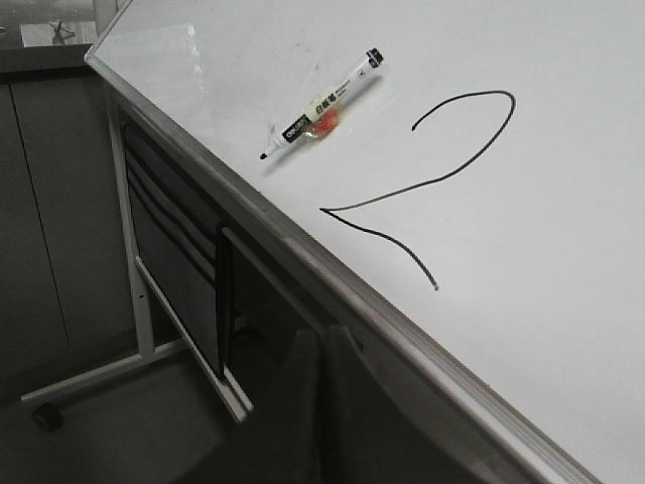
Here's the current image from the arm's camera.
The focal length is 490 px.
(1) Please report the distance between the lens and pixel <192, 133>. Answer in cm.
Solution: It's roughly 57.2 centimeters from the lens.
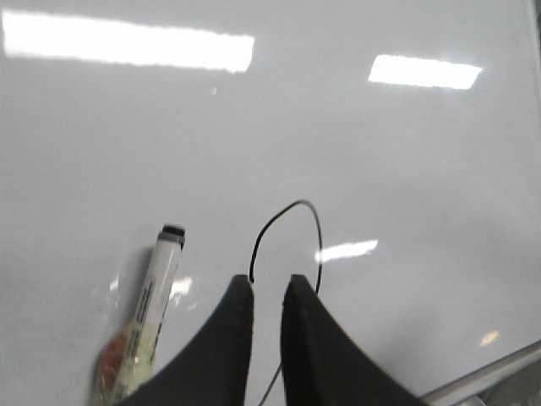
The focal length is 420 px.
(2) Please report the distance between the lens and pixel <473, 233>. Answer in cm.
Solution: It's roughly 41.8 centimeters from the lens.
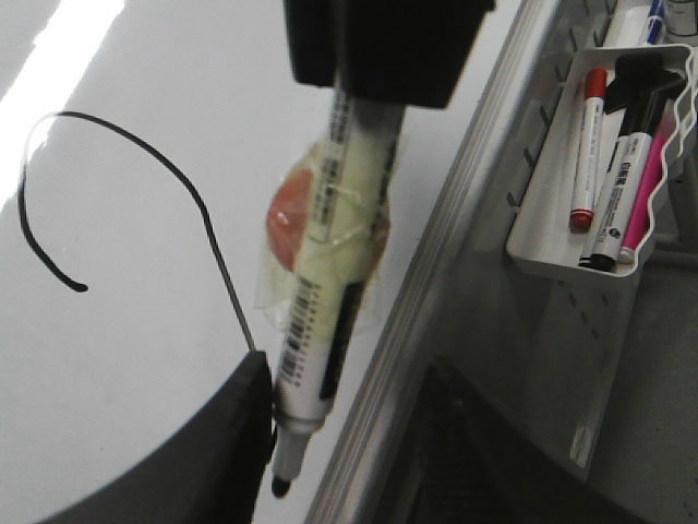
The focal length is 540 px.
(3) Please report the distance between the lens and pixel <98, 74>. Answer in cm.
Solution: It's roughly 22.5 centimeters from the lens.
